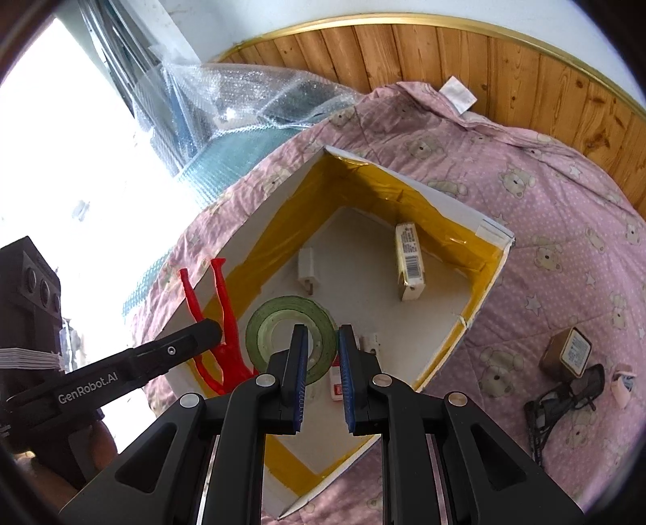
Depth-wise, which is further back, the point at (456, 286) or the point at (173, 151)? The point at (173, 151)
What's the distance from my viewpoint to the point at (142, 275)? 19.3 inches
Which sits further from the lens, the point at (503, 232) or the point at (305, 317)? The point at (503, 232)
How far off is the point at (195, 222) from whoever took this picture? 17.6 inches
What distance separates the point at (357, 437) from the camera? 9.1 inches
